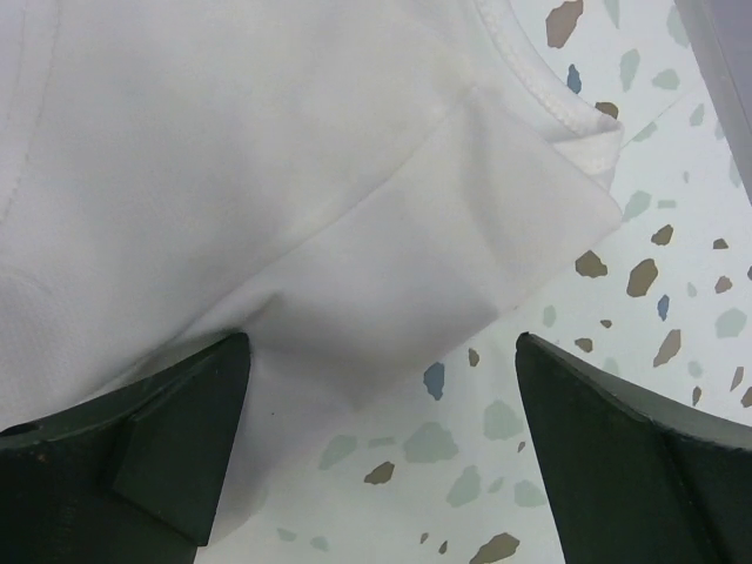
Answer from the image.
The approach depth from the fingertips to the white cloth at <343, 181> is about 4cm.
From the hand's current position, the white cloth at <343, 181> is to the left.
